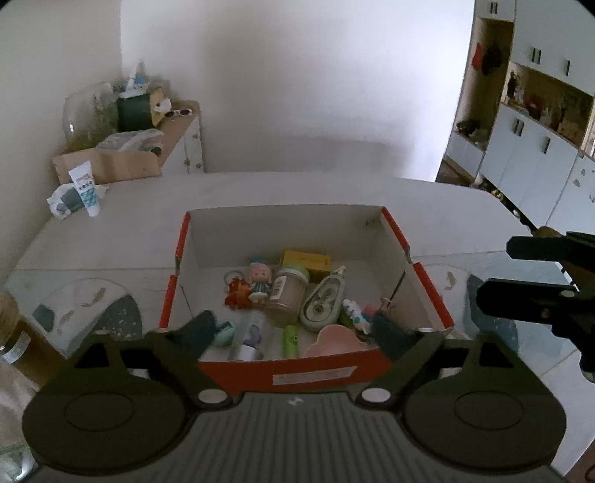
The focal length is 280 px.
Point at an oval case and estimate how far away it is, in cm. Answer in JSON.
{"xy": [324, 303], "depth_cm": 35.4}
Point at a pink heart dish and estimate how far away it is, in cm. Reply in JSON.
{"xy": [333, 340], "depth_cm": 32.2}
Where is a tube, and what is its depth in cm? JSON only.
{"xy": [84, 190], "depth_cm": 45.0}
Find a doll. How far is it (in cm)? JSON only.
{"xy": [260, 281], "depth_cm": 37.5}
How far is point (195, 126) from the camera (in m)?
0.99
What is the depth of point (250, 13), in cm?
81.1
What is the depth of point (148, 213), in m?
0.51
